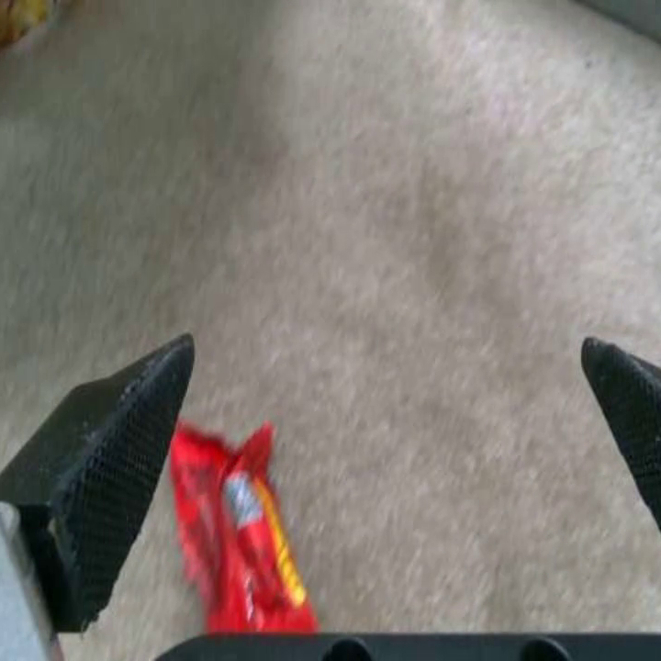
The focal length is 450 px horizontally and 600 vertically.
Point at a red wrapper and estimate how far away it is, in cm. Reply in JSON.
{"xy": [241, 570], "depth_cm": 16.9}
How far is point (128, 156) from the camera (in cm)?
26.6
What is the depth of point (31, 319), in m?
0.220
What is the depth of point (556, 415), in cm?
23.7
